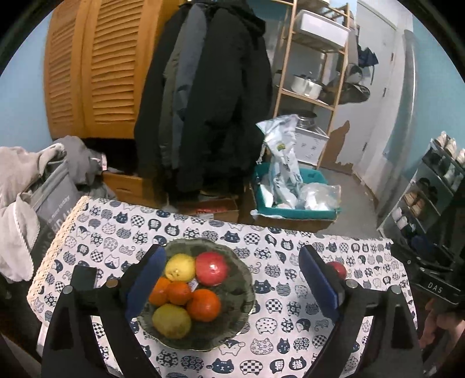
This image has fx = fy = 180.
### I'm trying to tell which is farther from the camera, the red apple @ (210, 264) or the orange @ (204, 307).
The red apple.

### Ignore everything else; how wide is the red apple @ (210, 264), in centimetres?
Probably around 6.3 centimetres.

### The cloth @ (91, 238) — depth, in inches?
Around 14.0 inches.

